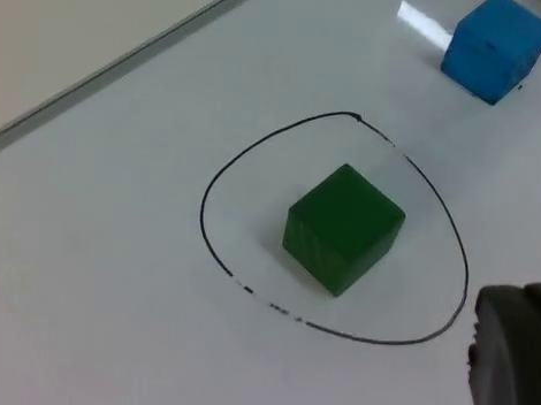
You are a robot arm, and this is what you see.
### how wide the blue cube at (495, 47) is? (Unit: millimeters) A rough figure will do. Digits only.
64

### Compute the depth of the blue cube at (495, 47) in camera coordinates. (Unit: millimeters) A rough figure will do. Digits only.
488

